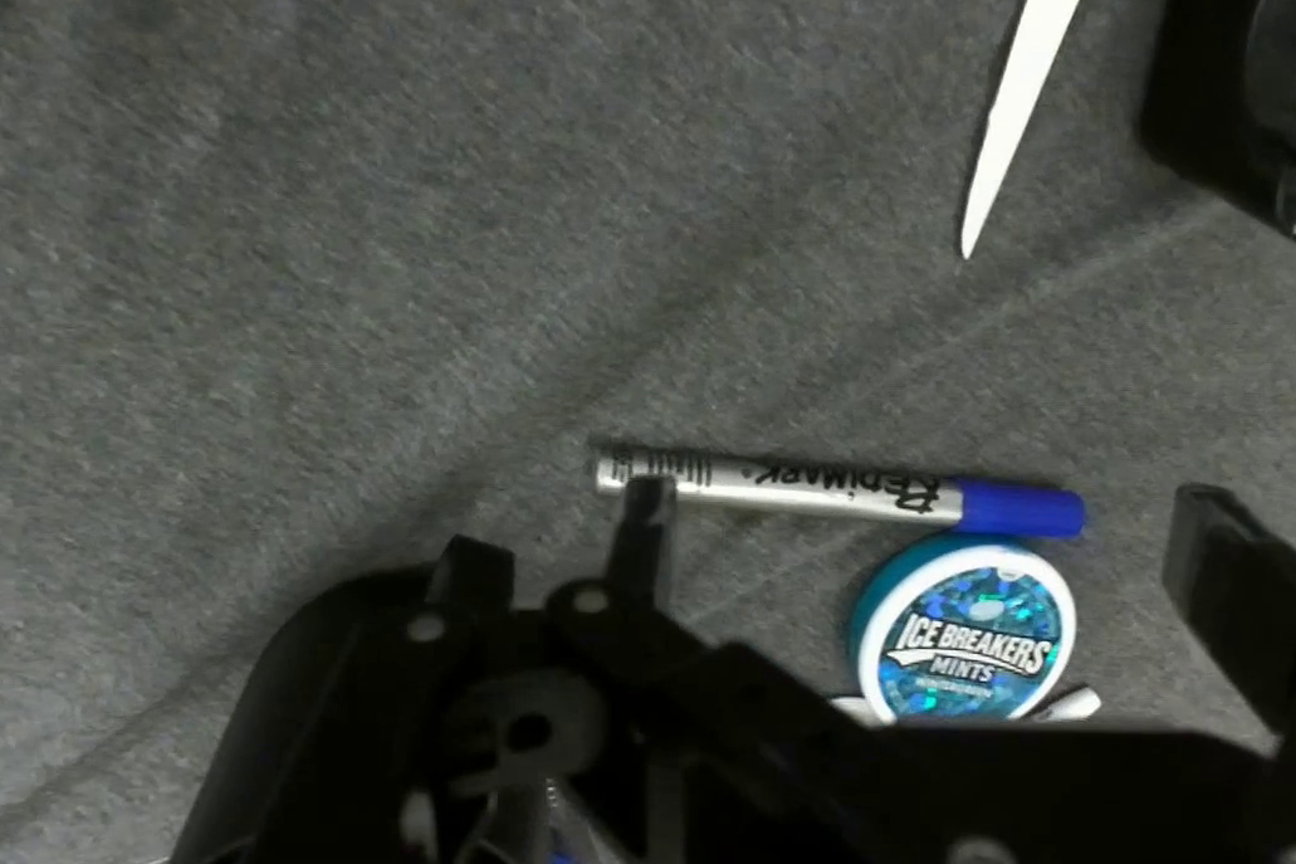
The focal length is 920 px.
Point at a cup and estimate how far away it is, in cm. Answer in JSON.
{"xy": [288, 675], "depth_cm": 23.6}
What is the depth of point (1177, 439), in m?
0.321
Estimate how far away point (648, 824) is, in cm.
10.1
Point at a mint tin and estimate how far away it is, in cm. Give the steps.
Pixel: (972, 631)
Opposite edges: (846, 629), (1075, 624)
Apparent span = √((1075 − 846)² + (629 − 624)²) = 229 px
True span ≈ 7.9 cm
Depth = focal length × true span / apparent span = 920 × 7.9 / 229 = 31.7 cm
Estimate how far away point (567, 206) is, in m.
0.247
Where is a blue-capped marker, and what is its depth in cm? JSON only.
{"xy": [797, 487], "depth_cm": 28.1}
